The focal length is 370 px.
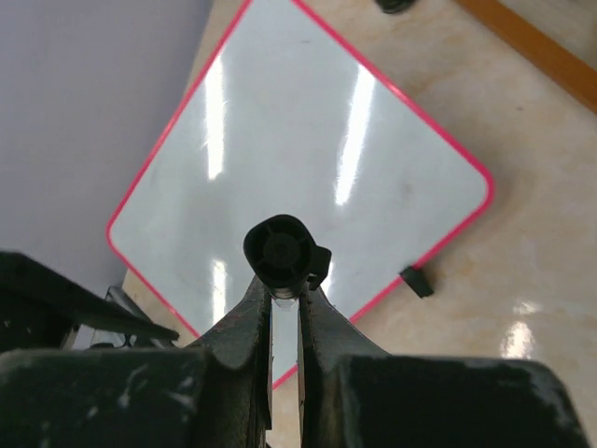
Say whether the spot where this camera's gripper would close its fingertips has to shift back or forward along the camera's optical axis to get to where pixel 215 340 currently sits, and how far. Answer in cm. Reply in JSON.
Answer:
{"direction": "back", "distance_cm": 6.7}

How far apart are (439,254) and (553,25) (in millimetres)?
221

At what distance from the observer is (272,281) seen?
8.5 cm

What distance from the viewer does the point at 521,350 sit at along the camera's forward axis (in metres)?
0.29

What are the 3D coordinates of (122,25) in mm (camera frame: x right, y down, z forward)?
(-355, -407, 731)

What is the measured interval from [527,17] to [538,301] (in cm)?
25.6

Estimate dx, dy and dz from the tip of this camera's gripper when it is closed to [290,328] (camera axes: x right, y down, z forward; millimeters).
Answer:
(-5, 88, 241)

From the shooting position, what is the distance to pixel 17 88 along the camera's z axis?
64.5 centimetres

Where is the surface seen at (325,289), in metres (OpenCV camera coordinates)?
(0.027, 0.063, 0.367)

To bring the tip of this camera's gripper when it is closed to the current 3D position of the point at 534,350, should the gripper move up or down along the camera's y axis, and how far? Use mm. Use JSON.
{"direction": "down", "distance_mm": 76}

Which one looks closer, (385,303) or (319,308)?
(319,308)

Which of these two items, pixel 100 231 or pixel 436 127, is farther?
pixel 100 231

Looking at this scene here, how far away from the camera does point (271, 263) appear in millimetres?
82

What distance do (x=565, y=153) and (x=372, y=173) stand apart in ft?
0.51

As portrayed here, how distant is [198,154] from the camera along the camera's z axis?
0.38 meters

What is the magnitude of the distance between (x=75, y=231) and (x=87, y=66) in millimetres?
335

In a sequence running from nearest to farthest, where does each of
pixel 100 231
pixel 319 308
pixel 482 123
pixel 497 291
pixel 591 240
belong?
pixel 319 308 < pixel 591 240 < pixel 497 291 < pixel 482 123 < pixel 100 231

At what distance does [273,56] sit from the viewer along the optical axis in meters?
0.33

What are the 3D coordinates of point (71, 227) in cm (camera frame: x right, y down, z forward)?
(-47.6, 0.0, 76.0)

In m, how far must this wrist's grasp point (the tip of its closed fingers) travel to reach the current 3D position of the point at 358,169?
0.20

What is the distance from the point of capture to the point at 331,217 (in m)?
0.35

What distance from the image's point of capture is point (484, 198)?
0.30 metres

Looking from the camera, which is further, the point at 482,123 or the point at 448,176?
the point at 482,123

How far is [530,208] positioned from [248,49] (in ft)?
0.93

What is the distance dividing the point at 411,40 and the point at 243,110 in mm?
221

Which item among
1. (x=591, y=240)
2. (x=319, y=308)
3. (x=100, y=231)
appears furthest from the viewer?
(x=100, y=231)

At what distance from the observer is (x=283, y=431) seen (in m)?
0.43
